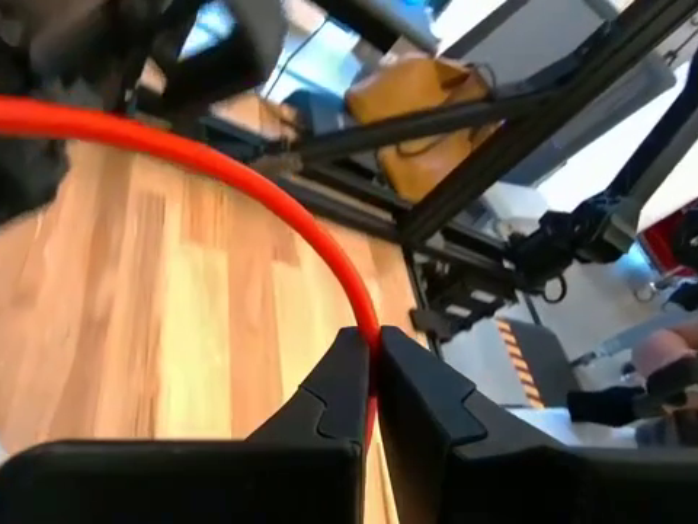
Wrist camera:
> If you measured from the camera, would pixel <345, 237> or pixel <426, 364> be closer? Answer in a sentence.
That's pixel <426, 364>.
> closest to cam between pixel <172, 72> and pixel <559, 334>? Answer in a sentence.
The nearer one is pixel <172, 72>.
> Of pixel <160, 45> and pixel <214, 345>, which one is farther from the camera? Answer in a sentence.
I think pixel <214, 345>.
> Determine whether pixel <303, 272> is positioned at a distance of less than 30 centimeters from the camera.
No.
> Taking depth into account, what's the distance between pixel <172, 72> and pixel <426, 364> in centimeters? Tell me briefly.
Looks like 7.8 centimeters.
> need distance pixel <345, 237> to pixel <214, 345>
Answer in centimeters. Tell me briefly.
Estimated: 21.8 centimeters.
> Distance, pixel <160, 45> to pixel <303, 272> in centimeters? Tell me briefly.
roughly 35.4 centimeters
